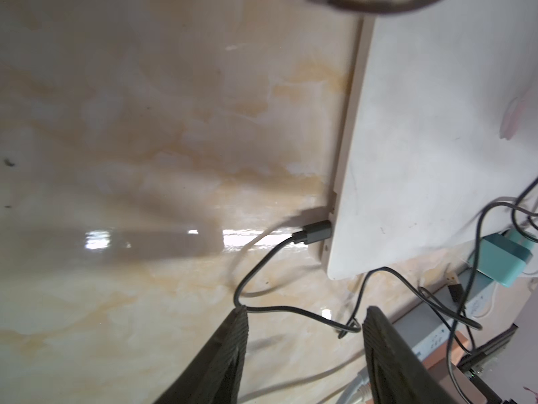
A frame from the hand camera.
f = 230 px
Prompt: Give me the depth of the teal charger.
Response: 0.251 m.

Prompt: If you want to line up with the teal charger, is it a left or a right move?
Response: Right.

